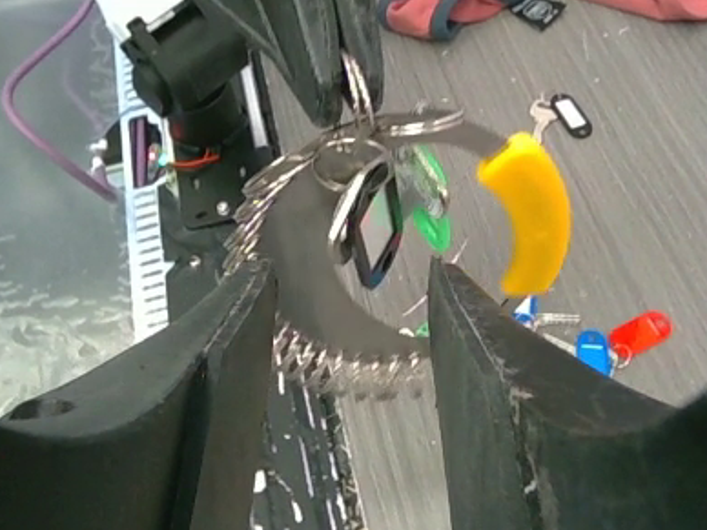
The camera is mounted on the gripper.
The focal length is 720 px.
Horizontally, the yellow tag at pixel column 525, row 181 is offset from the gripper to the right.
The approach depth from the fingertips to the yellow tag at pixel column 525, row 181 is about 3.3 centimetres.
